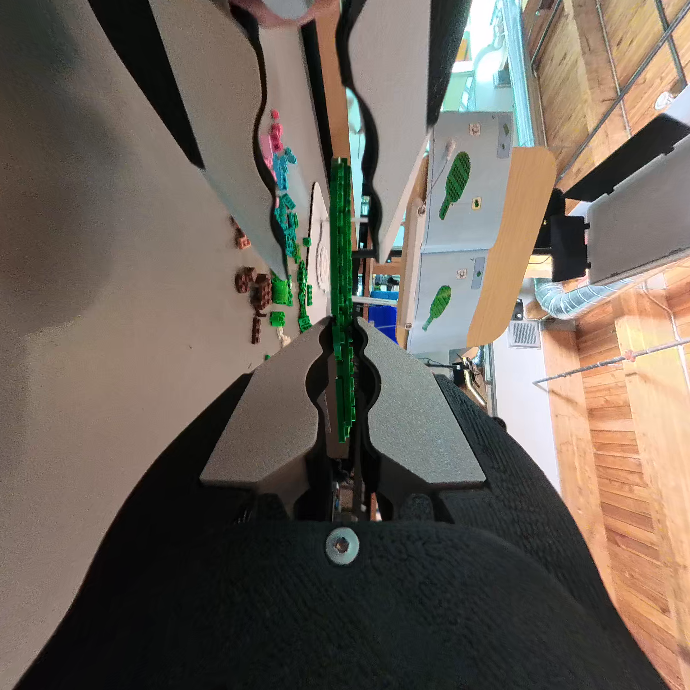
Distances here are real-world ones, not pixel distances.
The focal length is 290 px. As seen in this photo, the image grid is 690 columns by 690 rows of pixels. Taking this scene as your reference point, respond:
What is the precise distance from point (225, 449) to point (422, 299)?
47.8cm

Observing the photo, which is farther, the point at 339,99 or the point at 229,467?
the point at 339,99

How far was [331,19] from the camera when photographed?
1.125ft

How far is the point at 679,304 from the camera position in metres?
2.54

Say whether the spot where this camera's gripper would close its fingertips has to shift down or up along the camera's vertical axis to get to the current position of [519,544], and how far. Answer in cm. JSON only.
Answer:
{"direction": "down", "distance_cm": 5.0}

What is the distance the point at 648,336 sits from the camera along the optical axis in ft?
8.42

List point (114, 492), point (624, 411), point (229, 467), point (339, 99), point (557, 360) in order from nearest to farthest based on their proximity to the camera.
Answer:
point (229, 467) → point (114, 492) → point (339, 99) → point (624, 411) → point (557, 360)

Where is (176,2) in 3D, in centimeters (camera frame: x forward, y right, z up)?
(7.3, -4.3, 8.7)

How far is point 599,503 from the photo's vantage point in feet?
10.82

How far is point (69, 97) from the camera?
0.10 metres

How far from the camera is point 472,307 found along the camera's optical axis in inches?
21.20

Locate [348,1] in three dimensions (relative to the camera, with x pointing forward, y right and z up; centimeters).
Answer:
(8.3, 0.1, 9.9)

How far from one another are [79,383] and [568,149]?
5.82 meters

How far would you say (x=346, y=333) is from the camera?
12.8cm

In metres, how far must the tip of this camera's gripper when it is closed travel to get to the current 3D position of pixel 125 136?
0.12

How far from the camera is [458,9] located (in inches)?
3.25

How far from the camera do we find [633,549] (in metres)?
2.88

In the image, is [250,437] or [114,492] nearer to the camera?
[250,437]

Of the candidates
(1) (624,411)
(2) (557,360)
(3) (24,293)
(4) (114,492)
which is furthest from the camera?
(2) (557,360)

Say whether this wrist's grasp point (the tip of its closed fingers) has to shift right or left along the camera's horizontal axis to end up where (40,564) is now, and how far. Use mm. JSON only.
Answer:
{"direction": "left", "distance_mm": 103}

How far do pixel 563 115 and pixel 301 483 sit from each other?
6244 millimetres

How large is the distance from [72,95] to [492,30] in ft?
23.80

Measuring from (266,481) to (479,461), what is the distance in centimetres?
4.9

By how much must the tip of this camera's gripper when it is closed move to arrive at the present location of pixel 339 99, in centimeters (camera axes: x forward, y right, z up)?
(27.2, -0.7, 34.7)

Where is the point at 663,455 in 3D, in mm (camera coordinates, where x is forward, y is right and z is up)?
(2324, 2558, -887)

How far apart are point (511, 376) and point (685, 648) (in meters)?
2.51

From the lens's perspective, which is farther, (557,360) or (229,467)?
(557,360)
